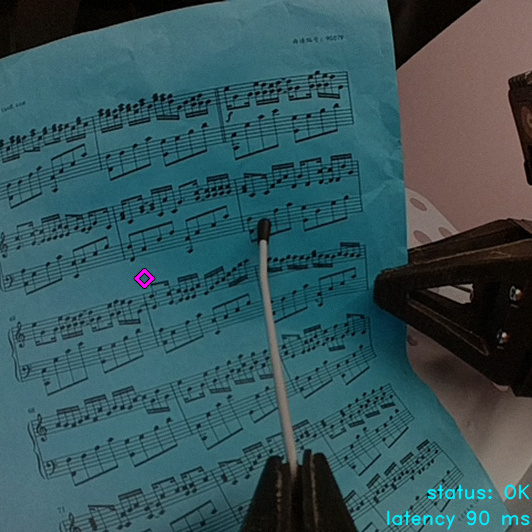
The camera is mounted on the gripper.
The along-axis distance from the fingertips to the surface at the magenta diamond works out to 79 mm.
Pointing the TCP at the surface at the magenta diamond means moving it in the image up.
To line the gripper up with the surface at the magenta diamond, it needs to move 66 mm to the left.
